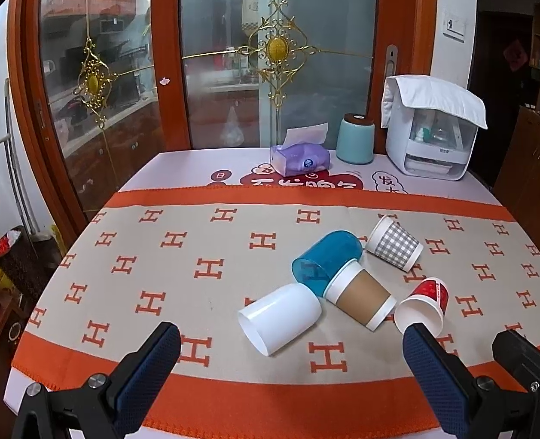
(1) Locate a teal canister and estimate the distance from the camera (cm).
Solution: (355, 137), 69.8 cm
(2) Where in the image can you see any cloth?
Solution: (434, 99)
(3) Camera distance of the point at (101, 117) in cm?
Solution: 84.1
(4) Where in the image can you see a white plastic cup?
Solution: (278, 318)
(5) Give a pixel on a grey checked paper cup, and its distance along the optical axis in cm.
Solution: (396, 244), 38.7 cm
